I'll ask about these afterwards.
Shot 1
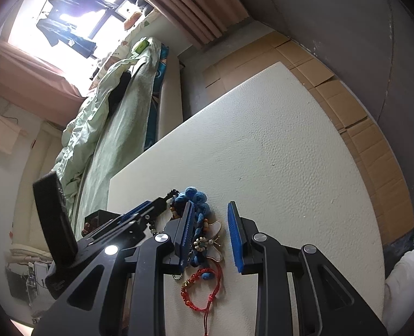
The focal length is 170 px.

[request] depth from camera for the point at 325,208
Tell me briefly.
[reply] Around 101 millimetres.
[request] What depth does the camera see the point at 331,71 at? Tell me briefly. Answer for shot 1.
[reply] 511 millimetres from the camera.
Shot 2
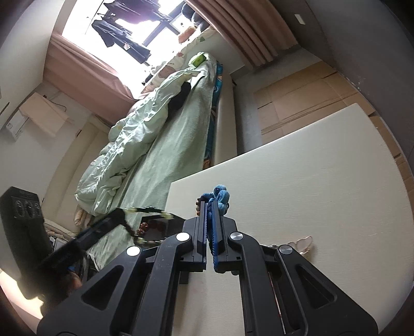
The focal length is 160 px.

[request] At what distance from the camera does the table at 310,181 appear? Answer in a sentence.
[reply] It's 170 millimetres away.
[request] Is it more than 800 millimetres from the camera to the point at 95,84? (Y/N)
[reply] Y
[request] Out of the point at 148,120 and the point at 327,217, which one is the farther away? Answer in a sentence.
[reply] The more distant is the point at 148,120.
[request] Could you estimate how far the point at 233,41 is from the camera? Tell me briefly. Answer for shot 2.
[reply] Around 1083 millimetres.
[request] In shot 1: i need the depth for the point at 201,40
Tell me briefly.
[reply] About 1159 millimetres.
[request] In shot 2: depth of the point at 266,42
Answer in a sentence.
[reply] The camera is 1025 millimetres from the point at 266,42.
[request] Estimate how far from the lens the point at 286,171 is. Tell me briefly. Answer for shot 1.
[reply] Roughly 134 millimetres.
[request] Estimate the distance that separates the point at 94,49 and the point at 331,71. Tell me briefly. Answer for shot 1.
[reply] roughly 2482 millimetres
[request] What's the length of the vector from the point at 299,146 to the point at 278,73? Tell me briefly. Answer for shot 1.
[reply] Estimated: 105 millimetres.
